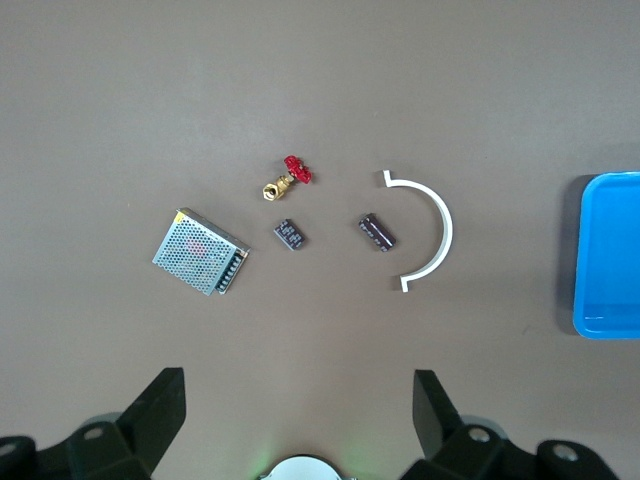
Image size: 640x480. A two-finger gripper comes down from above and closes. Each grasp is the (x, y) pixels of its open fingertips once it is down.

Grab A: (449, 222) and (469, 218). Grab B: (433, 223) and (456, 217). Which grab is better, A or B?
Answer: B

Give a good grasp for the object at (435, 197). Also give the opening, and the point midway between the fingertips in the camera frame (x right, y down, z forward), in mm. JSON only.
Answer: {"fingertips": [[435, 224], [455, 220]], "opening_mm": 31, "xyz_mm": [196, -35, 623]}

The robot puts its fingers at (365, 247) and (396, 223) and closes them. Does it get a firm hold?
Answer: Yes

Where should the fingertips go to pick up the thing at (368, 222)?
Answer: [[366, 241], [387, 221]]

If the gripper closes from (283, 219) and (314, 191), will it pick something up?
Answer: No

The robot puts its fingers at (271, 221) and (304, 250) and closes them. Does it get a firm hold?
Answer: Yes

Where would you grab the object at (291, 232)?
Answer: [[280, 243], [300, 223]]

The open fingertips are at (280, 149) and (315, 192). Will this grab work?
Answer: Yes

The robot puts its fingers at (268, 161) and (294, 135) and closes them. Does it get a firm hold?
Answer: No

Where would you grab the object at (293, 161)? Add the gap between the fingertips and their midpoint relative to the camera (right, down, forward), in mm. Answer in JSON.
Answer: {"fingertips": [[290, 178], [308, 160]], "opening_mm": 41, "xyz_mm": [-38, -118, 614]}

